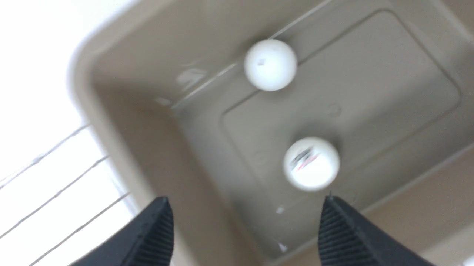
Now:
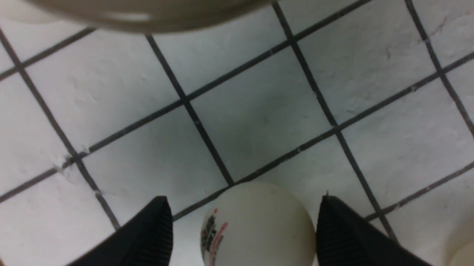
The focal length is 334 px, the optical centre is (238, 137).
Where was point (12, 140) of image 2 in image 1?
out of view
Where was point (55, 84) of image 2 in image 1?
out of view
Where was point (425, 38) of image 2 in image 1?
out of view
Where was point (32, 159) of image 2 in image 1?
out of view
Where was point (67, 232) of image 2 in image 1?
out of view
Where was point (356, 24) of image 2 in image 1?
out of view
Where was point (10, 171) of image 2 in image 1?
out of view
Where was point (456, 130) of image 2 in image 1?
out of view
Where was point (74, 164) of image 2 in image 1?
out of view
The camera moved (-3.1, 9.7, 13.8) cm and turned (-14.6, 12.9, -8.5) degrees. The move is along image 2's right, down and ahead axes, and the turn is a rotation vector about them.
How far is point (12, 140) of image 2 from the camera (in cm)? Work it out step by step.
In image 1: out of view, so can't triangulate
Depth by eye ≈ 12.8 cm
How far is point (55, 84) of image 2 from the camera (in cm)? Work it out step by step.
In image 1: out of view, so can't triangulate
Depth by eye ≈ 12.7 cm
